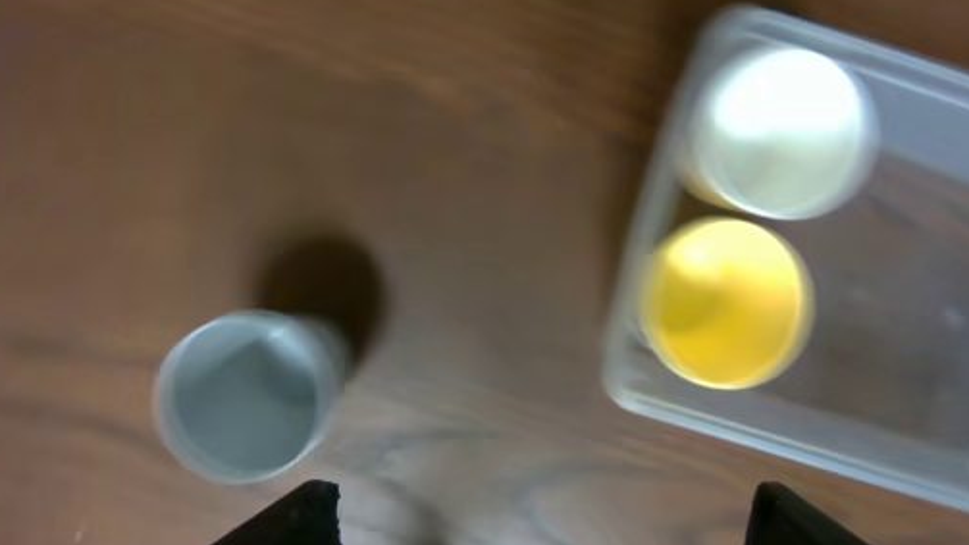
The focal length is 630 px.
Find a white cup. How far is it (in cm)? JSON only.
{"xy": [785, 122], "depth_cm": 28.2}
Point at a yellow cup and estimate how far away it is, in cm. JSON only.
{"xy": [729, 284], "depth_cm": 31.4}
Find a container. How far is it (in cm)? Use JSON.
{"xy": [960, 389], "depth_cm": 38.6}
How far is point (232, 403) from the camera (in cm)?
33.0
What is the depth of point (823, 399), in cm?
38.3
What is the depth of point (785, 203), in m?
0.286
